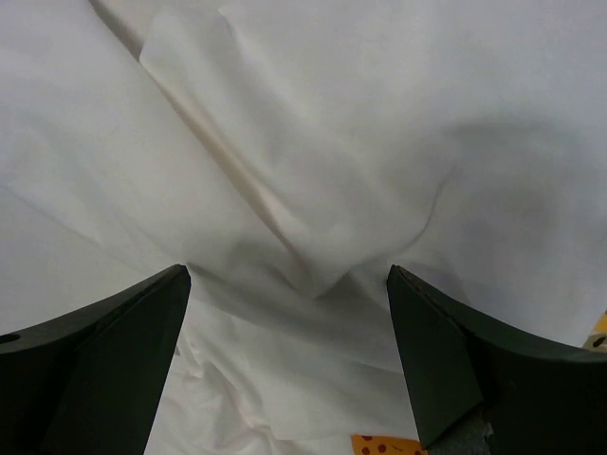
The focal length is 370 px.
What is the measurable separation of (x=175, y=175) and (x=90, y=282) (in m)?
0.13

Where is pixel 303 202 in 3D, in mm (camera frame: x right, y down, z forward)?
(0, -13, 159)

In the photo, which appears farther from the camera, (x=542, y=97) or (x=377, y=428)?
(x=377, y=428)

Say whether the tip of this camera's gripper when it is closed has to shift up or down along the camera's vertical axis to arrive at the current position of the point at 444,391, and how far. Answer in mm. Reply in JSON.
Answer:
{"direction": "down", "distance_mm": 23}

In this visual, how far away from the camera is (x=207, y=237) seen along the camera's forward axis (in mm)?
152

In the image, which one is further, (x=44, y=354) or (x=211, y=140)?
(x=211, y=140)

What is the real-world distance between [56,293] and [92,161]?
5.60 inches

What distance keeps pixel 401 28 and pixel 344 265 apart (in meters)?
0.09

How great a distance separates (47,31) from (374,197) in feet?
0.53

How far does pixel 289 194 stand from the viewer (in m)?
0.16

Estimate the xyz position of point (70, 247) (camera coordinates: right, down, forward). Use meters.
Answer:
(-0.147, 0.009, 0.232)

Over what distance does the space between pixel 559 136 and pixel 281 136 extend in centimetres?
10.5

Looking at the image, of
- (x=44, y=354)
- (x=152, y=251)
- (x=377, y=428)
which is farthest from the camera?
(x=377, y=428)

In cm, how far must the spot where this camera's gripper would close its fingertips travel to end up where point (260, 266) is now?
1.6

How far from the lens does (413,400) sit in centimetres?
11.8

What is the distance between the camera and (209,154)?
0.520 feet

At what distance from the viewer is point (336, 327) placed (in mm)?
173

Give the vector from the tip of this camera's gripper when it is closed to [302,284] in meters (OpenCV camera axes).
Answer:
(0.006, 0.006, 0.016)

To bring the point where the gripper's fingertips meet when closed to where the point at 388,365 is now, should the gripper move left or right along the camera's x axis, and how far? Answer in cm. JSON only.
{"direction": "right", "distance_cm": 4.6}

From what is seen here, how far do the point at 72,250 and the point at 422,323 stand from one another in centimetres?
22.0

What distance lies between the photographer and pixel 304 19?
14.6 cm

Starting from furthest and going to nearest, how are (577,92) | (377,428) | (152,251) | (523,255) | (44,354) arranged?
(377,428) → (152,251) → (523,255) → (577,92) → (44,354)

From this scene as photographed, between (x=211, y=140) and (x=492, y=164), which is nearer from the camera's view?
(x=492, y=164)

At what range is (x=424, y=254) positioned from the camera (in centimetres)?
16.0

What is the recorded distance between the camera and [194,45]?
150 mm

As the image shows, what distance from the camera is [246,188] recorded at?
16.7 centimetres

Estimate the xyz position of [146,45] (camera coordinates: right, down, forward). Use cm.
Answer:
(-6.5, -7.8, 15.2)
